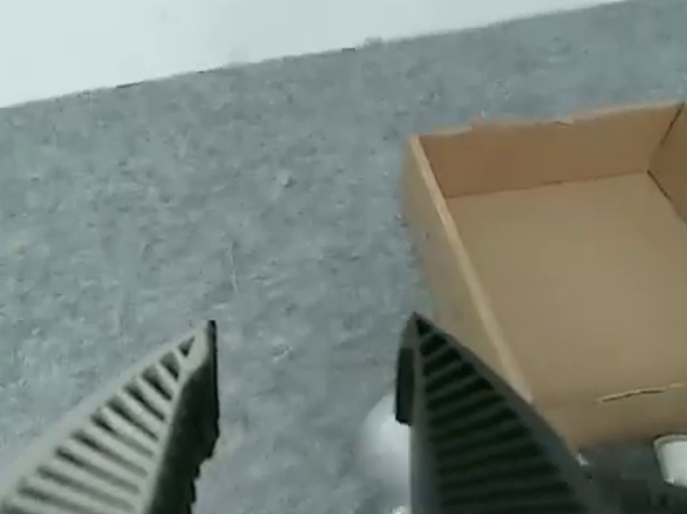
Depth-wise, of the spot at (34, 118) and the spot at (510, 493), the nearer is the spot at (510, 493).
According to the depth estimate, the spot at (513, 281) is 35.3 cm from the camera.
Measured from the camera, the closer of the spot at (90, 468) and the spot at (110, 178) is the spot at (90, 468).
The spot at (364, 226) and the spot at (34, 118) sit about 19.0 cm from each other.
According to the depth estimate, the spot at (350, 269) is 34.3 cm from the camera.
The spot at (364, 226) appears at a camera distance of 35.7 cm.
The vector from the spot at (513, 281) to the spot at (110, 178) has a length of 20.3 cm.
